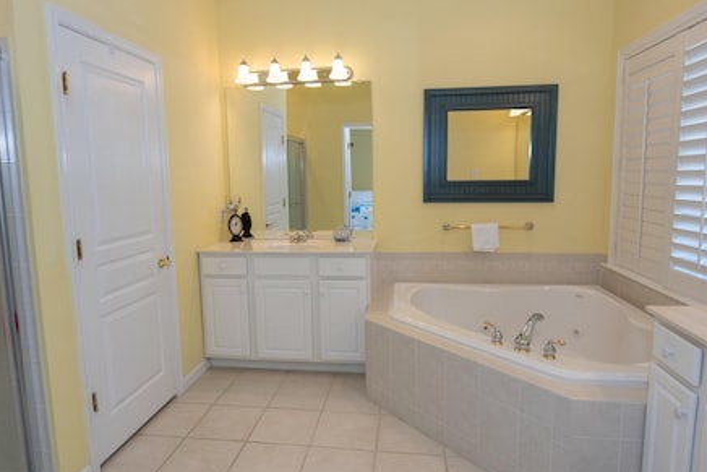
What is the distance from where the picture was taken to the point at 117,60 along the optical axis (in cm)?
217

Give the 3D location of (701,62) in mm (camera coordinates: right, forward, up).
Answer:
(1569, 2124, 787)

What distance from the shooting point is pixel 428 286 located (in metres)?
3.13

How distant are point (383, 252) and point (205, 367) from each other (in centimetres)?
153

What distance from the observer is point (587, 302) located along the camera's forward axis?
2.95 metres

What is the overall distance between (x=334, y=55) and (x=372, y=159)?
2.58 ft

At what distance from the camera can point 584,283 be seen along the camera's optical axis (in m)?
3.23

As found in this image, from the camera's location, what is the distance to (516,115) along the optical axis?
3181 mm

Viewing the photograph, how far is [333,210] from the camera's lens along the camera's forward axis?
135 inches

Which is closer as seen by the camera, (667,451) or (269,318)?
(667,451)

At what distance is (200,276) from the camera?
3.09m

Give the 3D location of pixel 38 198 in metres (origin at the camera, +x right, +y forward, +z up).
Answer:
(-1.24, 1.71, 0.15)

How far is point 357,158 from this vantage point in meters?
3.33

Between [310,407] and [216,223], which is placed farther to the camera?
[216,223]

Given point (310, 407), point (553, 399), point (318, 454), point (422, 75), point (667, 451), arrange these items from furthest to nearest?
1. point (422, 75)
2. point (310, 407)
3. point (318, 454)
4. point (553, 399)
5. point (667, 451)

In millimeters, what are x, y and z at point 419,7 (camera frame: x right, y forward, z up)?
(447, 3130, 1581)

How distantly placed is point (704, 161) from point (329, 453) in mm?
2183

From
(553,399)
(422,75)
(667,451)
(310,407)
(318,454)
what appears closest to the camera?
(667,451)

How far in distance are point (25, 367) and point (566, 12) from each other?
142 inches

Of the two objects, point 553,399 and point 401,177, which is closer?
point 553,399

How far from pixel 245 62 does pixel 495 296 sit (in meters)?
2.44

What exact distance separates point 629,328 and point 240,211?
2.65 m

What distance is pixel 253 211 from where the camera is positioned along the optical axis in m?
3.51
